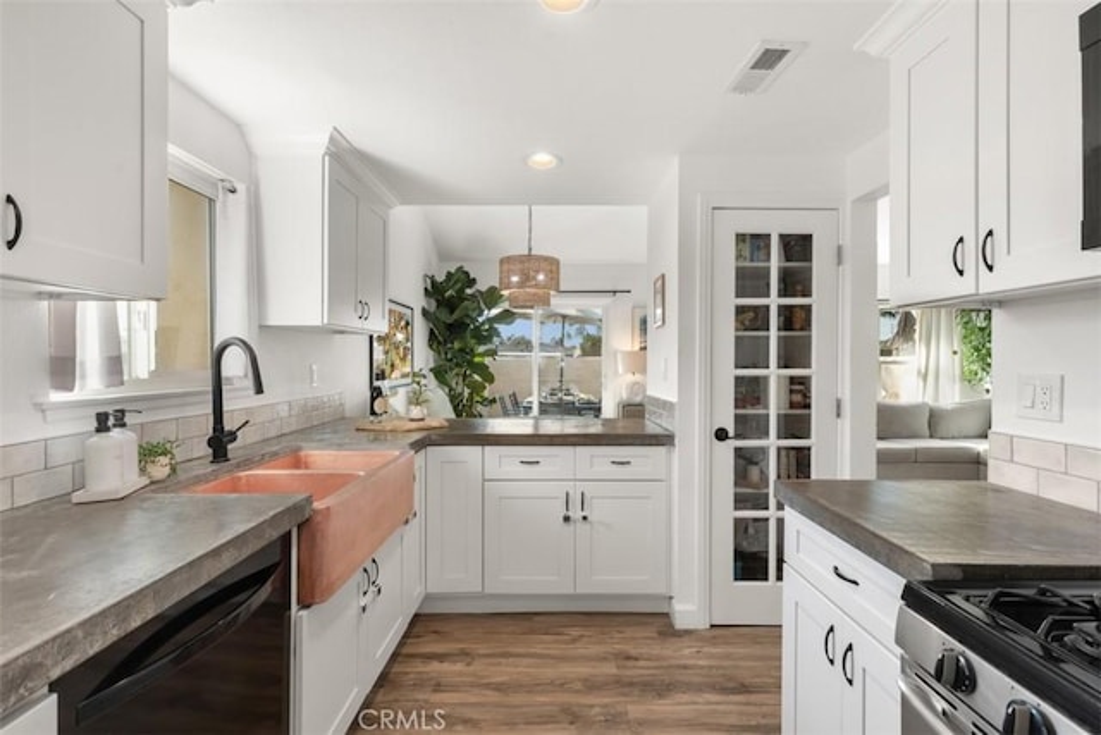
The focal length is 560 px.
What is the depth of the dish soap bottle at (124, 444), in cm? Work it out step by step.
Edges: (117, 408), (132, 488)
Physical size ≈ 21.4 cm
Apparent size = √((132 − 117)² + (488 − 408)²) = 81 px
Depth = focal length × physical size / apparent size = 560 × 21.4 / 81 = 148.0 cm
